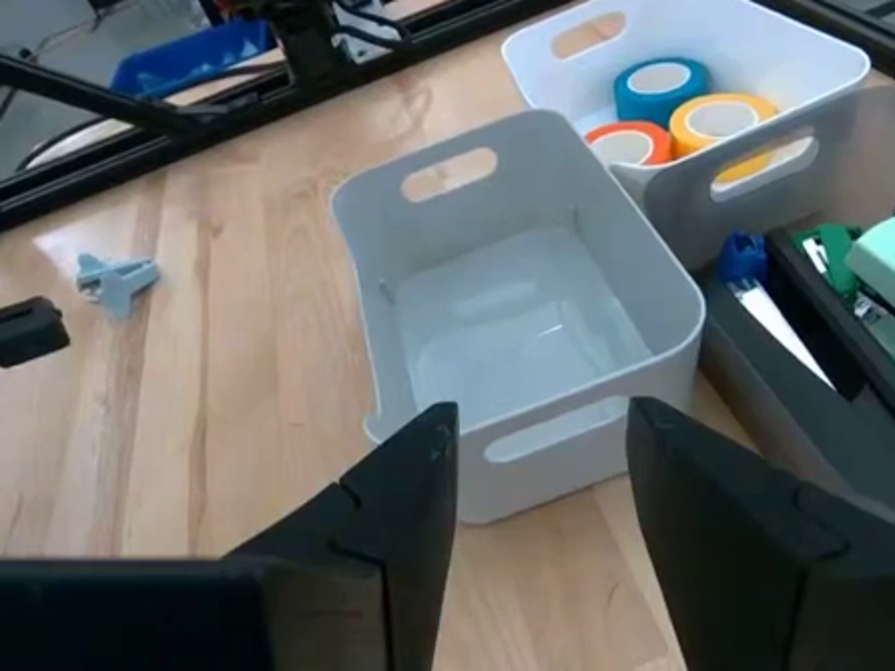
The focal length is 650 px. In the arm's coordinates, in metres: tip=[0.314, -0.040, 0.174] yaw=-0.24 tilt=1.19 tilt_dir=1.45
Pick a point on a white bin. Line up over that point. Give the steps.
White bin: pixel (530, 300)
Spot straight below the gripper: below the image
Offset right in the image ≈ -0.027 m
Offset up in the image ≈ 0.213 m
Image right, in the arm's axes = (cos(yaw), sin(yaw)) = (cos(-0.24), sin(-0.24)) = (0.971, -0.238)
Image up, in the arm's axes = (-sin(yaw), cos(yaw)) = (0.238, 0.971)
Move = offset right * image right + offset up * image up = -0.027 * (0.971, -0.238) + 0.213 * (0.238, 0.971) = (0.024, 0.213) m
New position = tip + move = (0.314, -0.040) + (0.024, 0.213) = (0.338, 0.173) m
Length of the move = sqrt(0.024^2 + 0.213^2) = 0.214 m
Lined up before the move (within 0.02 m)? 0.214 >= 0.02, so no
